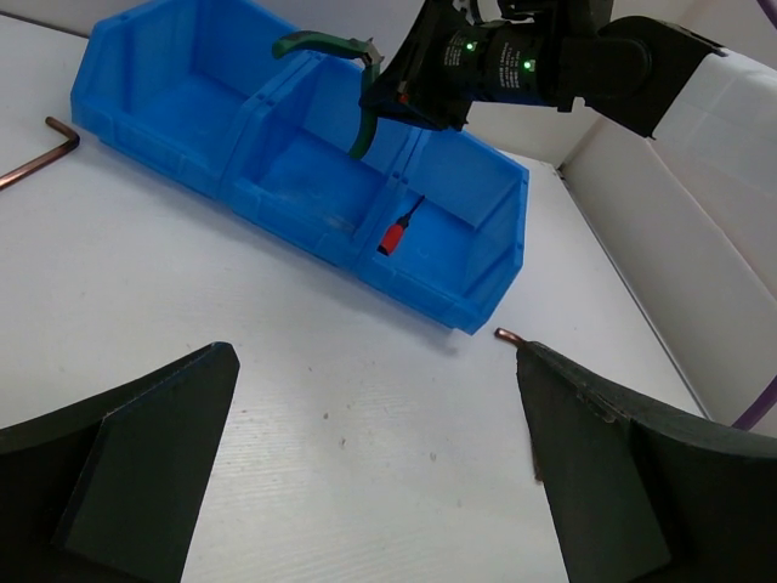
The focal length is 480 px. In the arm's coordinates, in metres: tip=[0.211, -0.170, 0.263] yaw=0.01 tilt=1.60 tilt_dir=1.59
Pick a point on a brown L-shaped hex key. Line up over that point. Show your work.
Brown L-shaped hex key: pixel (28, 169)
Spot straight below the gripper: (227, 542)
Gap right in the image ≈ -0.241 m
Gap up in the image ≈ 0.280 m
Image right, in the arm's axes = (cos(yaw), sin(yaw)) = (cos(0.01), sin(0.01)) = (1.000, 0.010)
Image up, in the arm's axes = (-sin(yaw), cos(yaw)) = (-0.010, 1.000)
Move = gap right · image right + gap up · image up = -0.241 · (1.000, 0.010) + 0.280 · (-0.010, 1.000) = (-0.244, 0.278) m
New position = tip + move = (0.211, -0.170) + (-0.244, 0.278) = (-0.033, 0.108) m
Length of the move = √((-0.244)² + 0.278²) = 0.370 m
Already lined up (within 0.02 m)? 0.370 ≥ 0.02, so no
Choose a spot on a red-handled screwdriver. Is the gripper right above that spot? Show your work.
Red-handled screwdriver: pixel (401, 230)
Spot straight below the gripper: (227, 542)
Gap right in the image ≈ 0.127 m
Gap up in the image ≈ 0.356 m
Image right, in the arm's axes = (cos(yaw), sin(yaw)) = (cos(0.01), sin(0.01)) = (1.000, 0.010)
Image up, in the arm's axes = (-sin(yaw), cos(yaw)) = (-0.010, 1.000)
Move = gap right · image right + gap up · image up = 0.127 · (1.000, 0.010) + 0.356 · (-0.010, 1.000) = (0.123, 0.357) m
New position = tip + move = (0.211, -0.170) + (0.123, 0.357) = (0.334, 0.187) m
Length of the move = √(0.123² + 0.357²) = 0.378 m
Lined up (within 0.02 m)? 0.378 ≥ 0.02, so no
